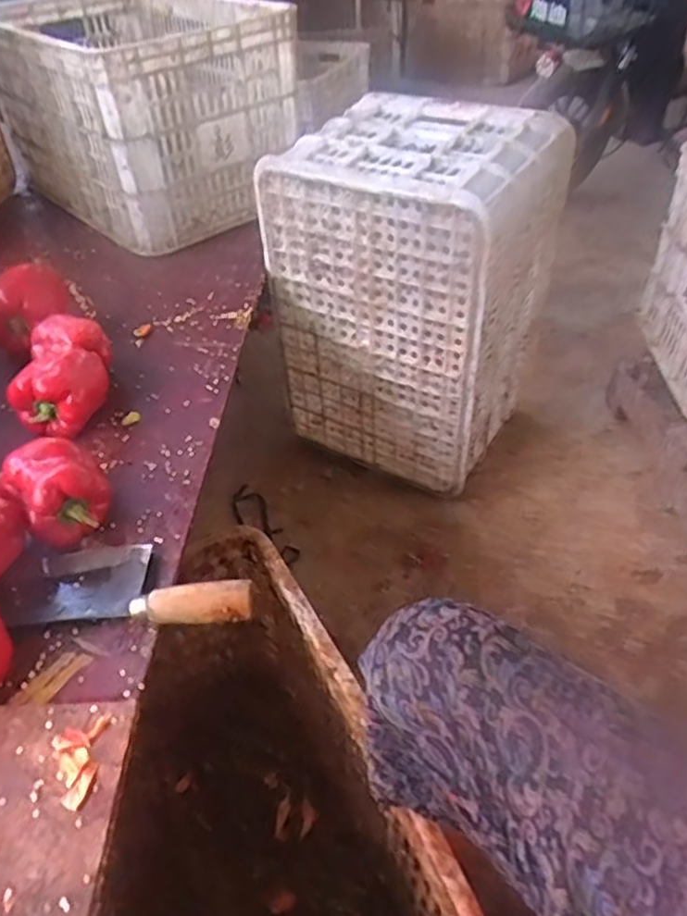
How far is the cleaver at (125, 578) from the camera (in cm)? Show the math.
Edges: (0, 591), (251, 586)
Real size: about 22.0 cm
Size in pixels = sqrt((251 - 0)^2 + (591 - 586)^2) = 251 px
Focal length: about 660 px
Depth = focal length * real size / size in pixels = 660 * 22.0 / 251 = 57.8 cm
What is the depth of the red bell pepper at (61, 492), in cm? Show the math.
Edges: (29, 442), (88, 536)
Real size: about 10.4 cm
Size in pixels = sqrt((88 - 29)^2 + (536 - 442)^2) = 111 px
Depth = focal length * real size / size in pixels = 660 * 10.4 / 111 = 61.8 cm
